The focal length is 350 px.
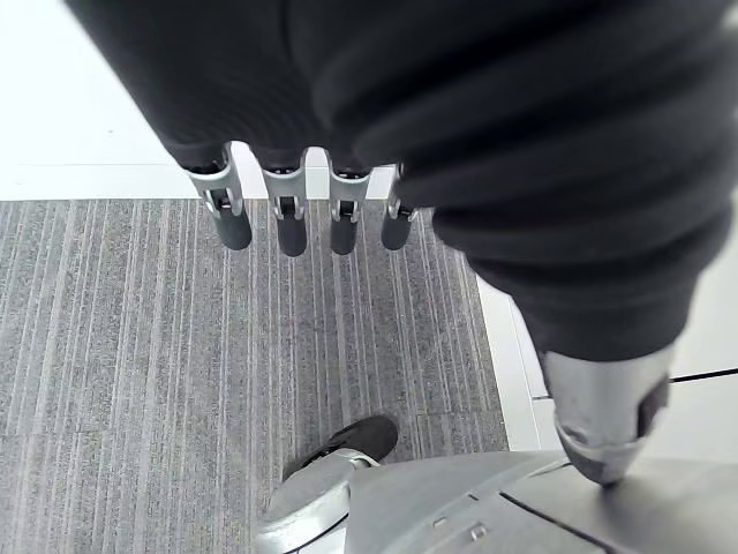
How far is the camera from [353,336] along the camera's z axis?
2.068 ft

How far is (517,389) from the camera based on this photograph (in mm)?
561

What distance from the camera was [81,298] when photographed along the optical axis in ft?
1.936

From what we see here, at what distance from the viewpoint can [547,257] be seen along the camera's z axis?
61 mm

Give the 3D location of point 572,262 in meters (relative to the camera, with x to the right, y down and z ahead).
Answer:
(0.034, -0.004, 0.061)

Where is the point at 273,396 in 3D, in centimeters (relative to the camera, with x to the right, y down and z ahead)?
(-17.6, 18.4, 58.2)

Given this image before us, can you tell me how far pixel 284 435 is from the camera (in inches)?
22.32

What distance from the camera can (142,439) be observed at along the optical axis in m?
0.538

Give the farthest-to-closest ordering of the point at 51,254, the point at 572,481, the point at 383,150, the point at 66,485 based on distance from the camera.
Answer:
the point at 51,254 > the point at 66,485 > the point at 572,481 > the point at 383,150

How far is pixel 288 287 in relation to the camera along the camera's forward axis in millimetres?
641

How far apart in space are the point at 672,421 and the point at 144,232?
0.794m

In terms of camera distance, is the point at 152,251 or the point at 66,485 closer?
the point at 66,485

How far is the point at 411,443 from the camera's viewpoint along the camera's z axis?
0.589 metres

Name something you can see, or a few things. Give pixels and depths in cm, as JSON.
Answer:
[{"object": "floor", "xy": [114, 345], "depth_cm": 57.3}]

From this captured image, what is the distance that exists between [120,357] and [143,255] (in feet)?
0.591

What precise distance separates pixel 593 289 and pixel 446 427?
598 mm

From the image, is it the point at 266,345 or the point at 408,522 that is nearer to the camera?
the point at 408,522

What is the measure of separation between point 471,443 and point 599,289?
61.1 cm
